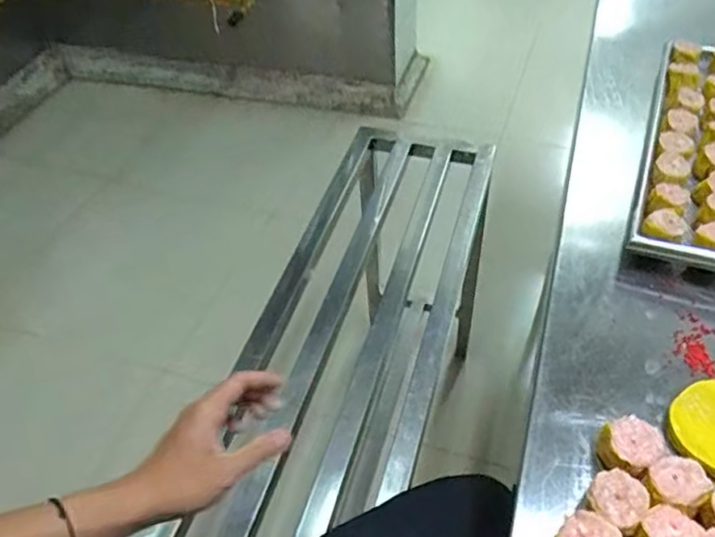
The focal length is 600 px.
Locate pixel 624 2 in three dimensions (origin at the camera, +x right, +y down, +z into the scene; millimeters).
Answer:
(764, -758, 1660)

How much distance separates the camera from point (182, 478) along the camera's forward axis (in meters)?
0.486

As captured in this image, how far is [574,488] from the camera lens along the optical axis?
16.65 inches

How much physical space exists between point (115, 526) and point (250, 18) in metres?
1.841

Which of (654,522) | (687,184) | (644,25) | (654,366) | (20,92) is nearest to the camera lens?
(654,522)

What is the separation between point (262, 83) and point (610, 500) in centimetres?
229.3

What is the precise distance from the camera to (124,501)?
470 millimetres

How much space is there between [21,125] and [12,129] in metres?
0.061

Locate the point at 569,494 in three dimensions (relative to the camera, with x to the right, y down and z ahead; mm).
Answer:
(153, 163, 423)

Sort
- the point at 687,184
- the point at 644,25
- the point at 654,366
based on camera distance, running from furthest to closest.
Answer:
the point at 644,25 → the point at 687,184 → the point at 654,366

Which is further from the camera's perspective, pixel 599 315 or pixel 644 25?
pixel 644 25

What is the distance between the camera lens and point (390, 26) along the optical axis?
2.088 meters

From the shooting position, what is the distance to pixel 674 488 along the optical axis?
0.384 m

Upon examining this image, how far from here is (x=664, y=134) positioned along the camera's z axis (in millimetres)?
635

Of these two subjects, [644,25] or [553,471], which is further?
[644,25]

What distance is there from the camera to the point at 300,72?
2.409m

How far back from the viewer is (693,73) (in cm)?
70.3

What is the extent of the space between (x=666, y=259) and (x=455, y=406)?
1291 millimetres

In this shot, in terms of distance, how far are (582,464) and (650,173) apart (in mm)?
326

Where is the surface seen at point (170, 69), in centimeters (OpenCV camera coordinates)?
(-71.2, -76.2, 236.2)

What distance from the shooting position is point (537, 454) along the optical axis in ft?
1.440

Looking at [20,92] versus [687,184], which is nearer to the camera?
[687,184]

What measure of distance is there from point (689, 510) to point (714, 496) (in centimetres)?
1.9
